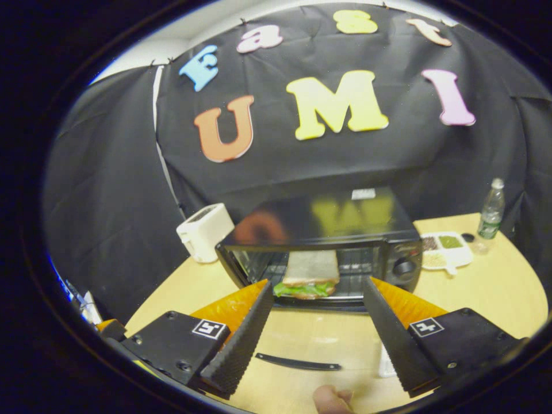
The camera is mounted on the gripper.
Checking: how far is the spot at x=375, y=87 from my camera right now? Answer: 18.9 inches.
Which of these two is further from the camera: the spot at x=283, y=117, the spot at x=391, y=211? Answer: My answer is the spot at x=283, y=117.
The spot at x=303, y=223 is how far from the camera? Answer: Maybe 13.6 inches.
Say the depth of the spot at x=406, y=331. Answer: 2.1 inches from the camera.
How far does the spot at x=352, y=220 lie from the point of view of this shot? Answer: The camera is 11.9 inches from the spot at x=352, y=220.
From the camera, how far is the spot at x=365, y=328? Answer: Roughly 9.5 inches.
